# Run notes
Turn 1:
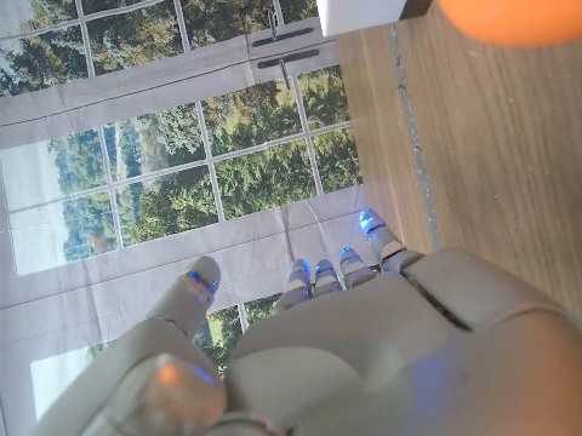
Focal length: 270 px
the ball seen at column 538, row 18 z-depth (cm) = 6.2
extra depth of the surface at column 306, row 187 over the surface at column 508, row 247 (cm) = 37.5
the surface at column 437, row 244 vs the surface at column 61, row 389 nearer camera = surface at column 437, row 244
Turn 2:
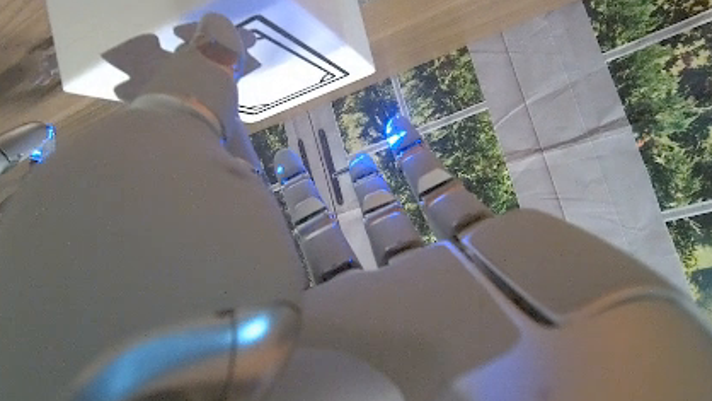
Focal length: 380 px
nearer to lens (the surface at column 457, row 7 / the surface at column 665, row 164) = surface at column 457, row 7
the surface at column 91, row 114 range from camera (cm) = 40.7
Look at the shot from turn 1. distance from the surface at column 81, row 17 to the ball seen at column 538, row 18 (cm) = 79.9
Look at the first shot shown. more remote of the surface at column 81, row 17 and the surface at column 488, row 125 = surface at column 81, row 17
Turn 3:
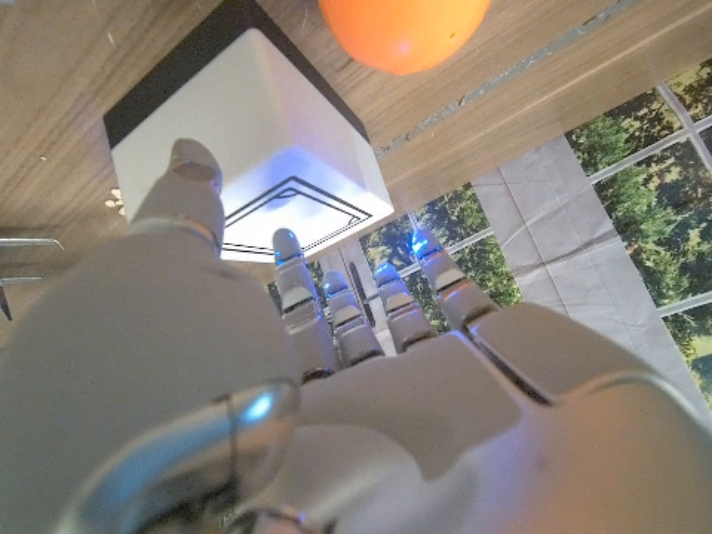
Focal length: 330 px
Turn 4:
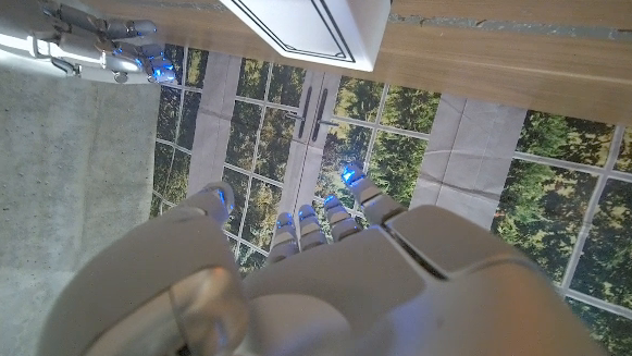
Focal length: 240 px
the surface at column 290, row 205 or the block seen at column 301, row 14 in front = block seen at column 301, row 14
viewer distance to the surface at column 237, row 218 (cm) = 75.5
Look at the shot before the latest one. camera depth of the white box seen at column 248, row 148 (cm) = 15.6
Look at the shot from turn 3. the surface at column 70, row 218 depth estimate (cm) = 27.9
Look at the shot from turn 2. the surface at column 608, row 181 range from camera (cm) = 51.3
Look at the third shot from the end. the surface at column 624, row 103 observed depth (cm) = 50.2
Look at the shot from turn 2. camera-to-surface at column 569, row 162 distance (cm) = 52.7
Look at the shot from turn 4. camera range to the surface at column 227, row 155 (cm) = 76.8
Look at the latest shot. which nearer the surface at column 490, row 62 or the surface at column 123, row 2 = surface at column 490, row 62
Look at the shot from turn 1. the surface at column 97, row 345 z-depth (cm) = 52.8
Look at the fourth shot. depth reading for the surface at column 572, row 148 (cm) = 45.2
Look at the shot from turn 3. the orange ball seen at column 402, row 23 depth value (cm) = 12.6
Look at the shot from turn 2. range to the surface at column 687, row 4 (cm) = 47.3
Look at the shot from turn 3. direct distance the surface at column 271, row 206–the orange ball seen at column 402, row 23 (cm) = 10.9
